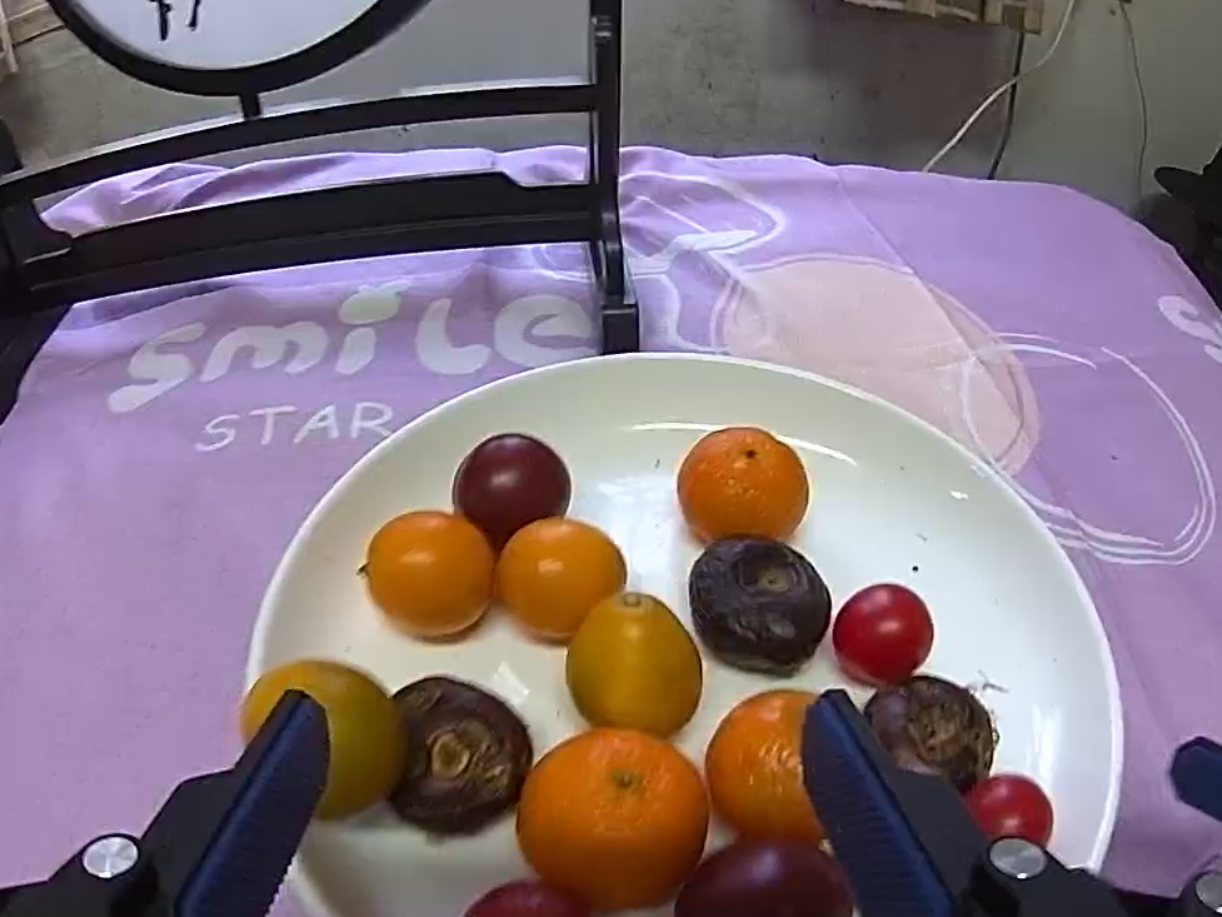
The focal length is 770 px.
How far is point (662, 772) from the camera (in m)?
0.168
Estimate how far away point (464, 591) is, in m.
0.224
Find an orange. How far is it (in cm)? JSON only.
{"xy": [744, 482], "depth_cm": 24.4}
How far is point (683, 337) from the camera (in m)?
0.356
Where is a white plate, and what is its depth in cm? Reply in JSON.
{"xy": [903, 504], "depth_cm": 26.7}
